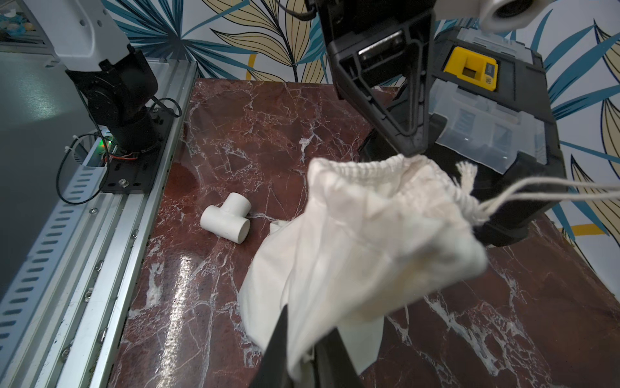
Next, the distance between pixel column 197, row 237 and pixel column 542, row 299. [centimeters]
53 centimeters
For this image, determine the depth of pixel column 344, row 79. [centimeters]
15 centimeters
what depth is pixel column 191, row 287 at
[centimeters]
28 centimeters
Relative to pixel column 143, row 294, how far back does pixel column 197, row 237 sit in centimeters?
5 centimeters
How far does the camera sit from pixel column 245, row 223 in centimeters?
31 centimeters
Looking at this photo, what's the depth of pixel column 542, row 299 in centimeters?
33 centimeters
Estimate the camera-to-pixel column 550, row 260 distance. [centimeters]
37 centimeters
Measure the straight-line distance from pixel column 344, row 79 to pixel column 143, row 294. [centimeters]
32 centimeters
